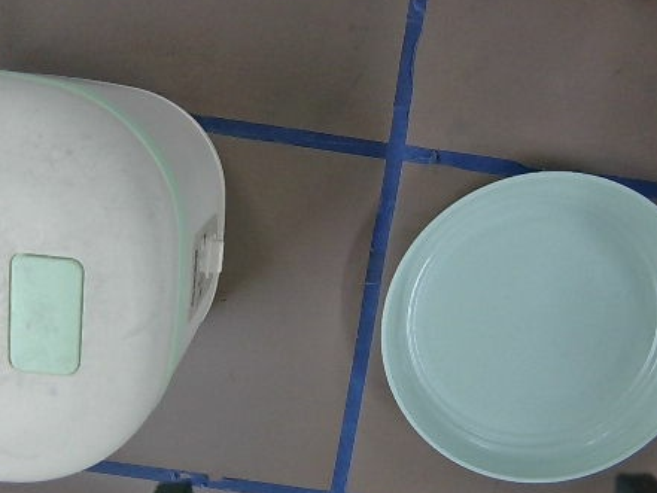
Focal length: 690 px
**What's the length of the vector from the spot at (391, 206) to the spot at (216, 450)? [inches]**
8.1 in

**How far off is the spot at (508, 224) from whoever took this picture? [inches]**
16.6 in

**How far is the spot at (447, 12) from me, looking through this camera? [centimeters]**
40.4 cm

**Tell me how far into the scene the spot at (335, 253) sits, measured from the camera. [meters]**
0.440 m

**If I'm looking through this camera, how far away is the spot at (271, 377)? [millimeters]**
461 mm

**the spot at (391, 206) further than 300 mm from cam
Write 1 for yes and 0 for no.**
1

